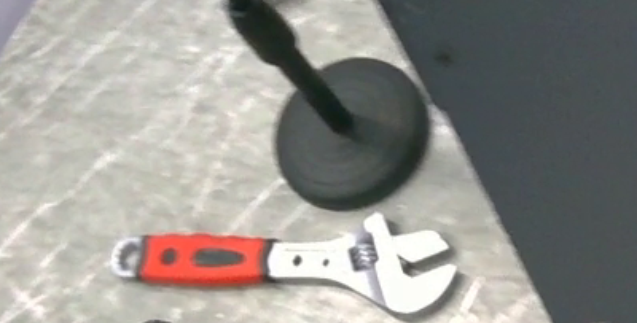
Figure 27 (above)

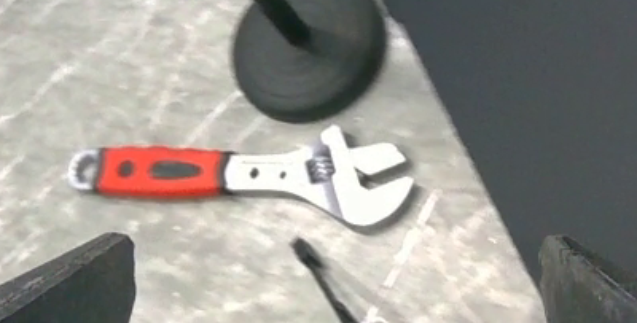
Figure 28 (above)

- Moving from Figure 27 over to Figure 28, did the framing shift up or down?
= down
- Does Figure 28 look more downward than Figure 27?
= yes
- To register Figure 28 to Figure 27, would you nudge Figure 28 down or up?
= down
